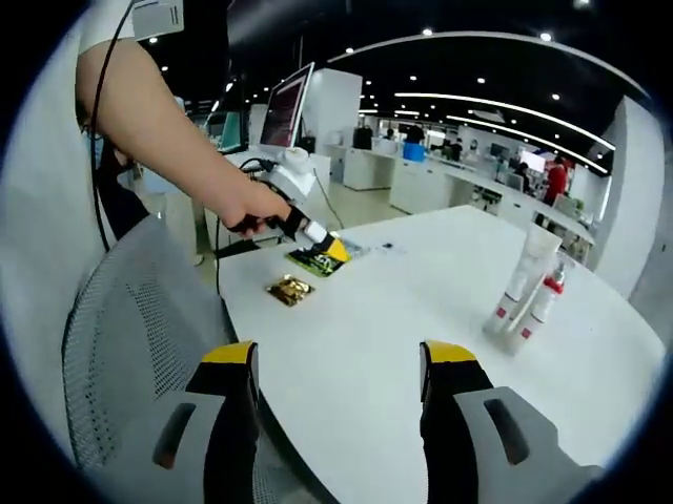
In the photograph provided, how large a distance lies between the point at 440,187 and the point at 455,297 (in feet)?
7.944

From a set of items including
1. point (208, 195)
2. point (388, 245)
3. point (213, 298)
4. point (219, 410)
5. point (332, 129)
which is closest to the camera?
point (219, 410)

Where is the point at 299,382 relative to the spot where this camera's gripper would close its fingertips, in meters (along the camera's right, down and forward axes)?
(-0.056, 0.097, 0.087)

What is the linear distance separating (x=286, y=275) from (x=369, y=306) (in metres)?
0.157

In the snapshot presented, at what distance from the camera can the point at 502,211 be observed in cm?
177.8

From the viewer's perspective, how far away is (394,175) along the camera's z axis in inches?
113.77

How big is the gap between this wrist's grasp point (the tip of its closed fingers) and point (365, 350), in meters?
0.159

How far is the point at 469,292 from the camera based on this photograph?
0.379m

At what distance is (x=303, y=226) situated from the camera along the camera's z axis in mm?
327

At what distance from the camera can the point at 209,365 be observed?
72 millimetres

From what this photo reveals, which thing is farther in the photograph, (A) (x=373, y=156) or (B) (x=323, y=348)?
(A) (x=373, y=156)

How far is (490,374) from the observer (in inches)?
8.49

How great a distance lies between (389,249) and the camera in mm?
511

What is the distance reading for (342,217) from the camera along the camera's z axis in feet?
8.487

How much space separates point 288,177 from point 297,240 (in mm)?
98

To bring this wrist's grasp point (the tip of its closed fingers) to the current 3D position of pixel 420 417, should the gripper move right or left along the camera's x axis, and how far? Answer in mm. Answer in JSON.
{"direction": "right", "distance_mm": 78}

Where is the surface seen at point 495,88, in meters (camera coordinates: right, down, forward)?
(3.070, -3.107, 2.643)

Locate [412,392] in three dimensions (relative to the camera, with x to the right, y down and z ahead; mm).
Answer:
(86, 168, 208)

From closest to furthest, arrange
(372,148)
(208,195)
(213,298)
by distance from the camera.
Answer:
(208,195) → (213,298) → (372,148)

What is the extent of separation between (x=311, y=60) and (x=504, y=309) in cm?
501.4

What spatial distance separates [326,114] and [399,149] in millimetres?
1785

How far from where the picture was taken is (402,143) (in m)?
3.055

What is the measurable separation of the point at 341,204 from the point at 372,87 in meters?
3.707

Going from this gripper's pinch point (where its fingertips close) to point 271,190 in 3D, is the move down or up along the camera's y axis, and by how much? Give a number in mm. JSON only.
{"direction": "up", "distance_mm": 135}

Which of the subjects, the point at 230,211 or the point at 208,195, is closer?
the point at 208,195

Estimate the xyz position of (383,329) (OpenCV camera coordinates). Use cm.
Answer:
(6.4, 11.7, 29.9)

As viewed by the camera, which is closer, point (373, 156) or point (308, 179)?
point (308, 179)
